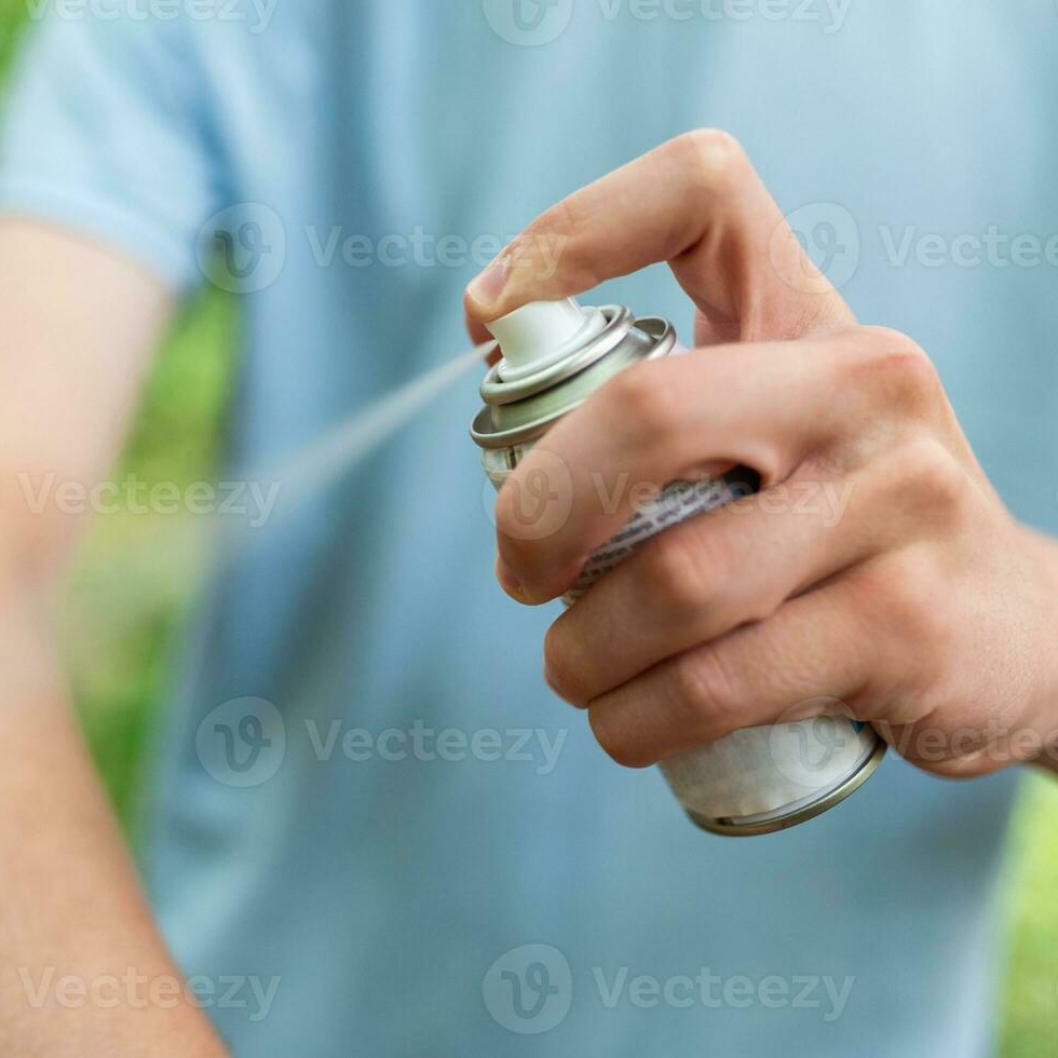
Depth reading at the aerosol spray can?
a: 38.8 cm
b: 70.7 cm
c: 21.3 cm
d: 128.7 cm
a
From this vantage point, how far off is the white spray nozzle?
a: 38.8 cm
b: 25.3 cm
a
What's nearer the camera in this picture, the spot at 901,593 or the spot at 791,876?
a: the spot at 791,876
b: the spot at 901,593
b
Measure the straight-line distance from the spot at 730,83 to the white spray nozzle at 542,335.
a: 6.7 cm
b: 21.7 cm
c: 3.7 cm
d: 12.0 cm
b
